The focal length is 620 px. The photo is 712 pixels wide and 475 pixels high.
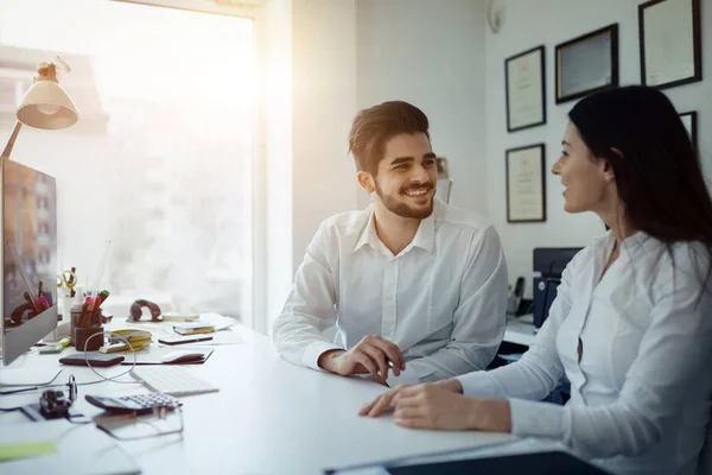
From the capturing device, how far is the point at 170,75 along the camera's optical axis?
316cm

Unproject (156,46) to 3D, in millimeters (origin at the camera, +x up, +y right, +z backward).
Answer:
(967, -1015, -3129)

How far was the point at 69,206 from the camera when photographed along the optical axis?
2.97 metres

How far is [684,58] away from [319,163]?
5.22 feet

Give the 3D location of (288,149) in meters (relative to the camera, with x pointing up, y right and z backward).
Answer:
(0.43, -0.33, -2.99)

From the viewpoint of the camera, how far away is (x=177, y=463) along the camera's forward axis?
2.90 ft

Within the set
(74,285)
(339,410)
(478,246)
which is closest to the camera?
(339,410)

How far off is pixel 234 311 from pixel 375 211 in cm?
154

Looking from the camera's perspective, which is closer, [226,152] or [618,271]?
[618,271]

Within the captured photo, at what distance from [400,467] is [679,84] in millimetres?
2101

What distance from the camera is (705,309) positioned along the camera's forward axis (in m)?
1.09

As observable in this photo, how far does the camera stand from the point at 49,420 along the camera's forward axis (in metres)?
1.10

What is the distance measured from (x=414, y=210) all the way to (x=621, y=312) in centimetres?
83

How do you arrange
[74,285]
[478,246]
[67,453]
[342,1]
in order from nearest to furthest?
[67,453], [478,246], [74,285], [342,1]

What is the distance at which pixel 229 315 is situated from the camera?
3328 mm

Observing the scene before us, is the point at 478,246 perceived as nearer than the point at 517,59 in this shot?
Yes

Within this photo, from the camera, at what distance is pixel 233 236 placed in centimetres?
331

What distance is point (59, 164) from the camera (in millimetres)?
2936

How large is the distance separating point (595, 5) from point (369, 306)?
5.92 ft

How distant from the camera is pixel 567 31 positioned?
9.48 feet

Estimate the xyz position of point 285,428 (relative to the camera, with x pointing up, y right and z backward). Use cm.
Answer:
(-32, -12, -105)

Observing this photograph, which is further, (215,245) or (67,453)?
(215,245)

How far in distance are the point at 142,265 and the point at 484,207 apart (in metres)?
1.85
